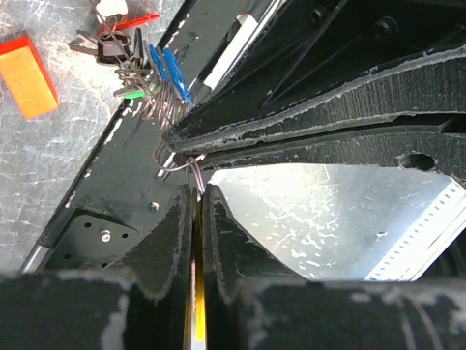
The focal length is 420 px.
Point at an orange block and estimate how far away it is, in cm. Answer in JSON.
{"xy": [24, 77], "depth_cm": 28.5}
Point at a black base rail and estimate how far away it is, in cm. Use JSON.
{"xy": [106, 193], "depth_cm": 38.4}
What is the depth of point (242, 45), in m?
0.360
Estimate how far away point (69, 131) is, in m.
0.342
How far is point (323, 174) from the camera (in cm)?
47.3
